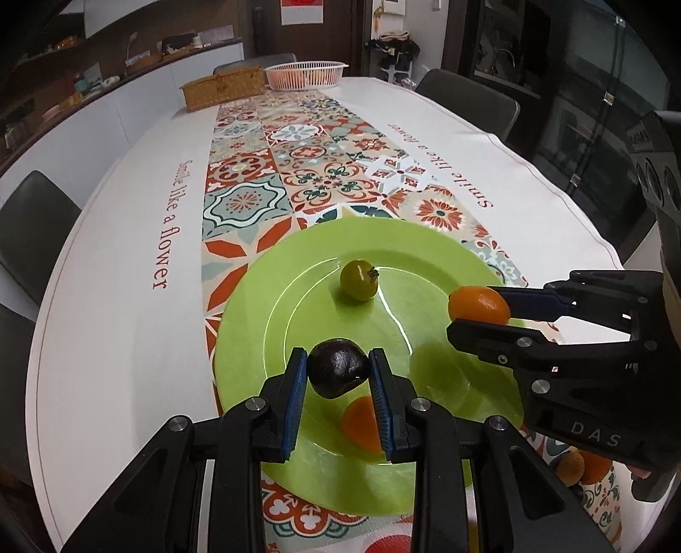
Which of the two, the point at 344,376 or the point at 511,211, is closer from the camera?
the point at 344,376

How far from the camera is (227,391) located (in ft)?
0.446

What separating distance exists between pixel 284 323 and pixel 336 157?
259 mm

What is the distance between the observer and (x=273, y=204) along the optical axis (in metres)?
0.265

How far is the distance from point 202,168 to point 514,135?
2.260 m

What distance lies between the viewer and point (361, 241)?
21.1cm

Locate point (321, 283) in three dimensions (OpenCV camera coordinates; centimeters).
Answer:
(-1.2, -0.4, 19.6)

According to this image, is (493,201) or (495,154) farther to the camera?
(495,154)

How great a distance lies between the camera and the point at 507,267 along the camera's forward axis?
22.0cm

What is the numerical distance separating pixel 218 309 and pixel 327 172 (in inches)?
8.46

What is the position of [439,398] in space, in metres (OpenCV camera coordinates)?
(0.066, 0.071, 0.150)

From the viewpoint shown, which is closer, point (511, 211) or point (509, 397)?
point (509, 397)

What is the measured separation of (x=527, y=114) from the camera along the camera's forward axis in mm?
1295

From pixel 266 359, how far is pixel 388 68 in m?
2.116

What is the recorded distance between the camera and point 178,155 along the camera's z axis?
369 millimetres

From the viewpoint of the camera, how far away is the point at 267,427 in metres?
0.071

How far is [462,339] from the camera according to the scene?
12.1cm

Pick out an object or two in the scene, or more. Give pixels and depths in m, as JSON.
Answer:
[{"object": "green tomato", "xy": [360, 280], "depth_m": 0.175}, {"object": "lime green plate", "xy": [298, 272], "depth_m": 0.194}, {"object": "wicker box", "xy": [224, 89], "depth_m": 0.554}, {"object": "white plastic basket", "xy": [304, 75], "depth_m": 0.584}, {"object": "dark purple fruit", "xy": [337, 368], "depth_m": 0.108}]
